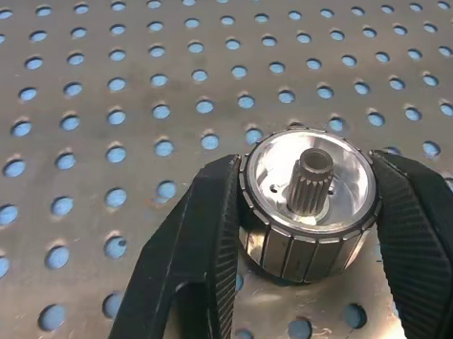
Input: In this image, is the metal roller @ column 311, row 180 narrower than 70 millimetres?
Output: Yes
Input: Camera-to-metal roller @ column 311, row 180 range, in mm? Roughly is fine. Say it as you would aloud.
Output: Eighty-six millimetres
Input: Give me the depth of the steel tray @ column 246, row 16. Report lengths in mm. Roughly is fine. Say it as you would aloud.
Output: One hundred eighty-five millimetres
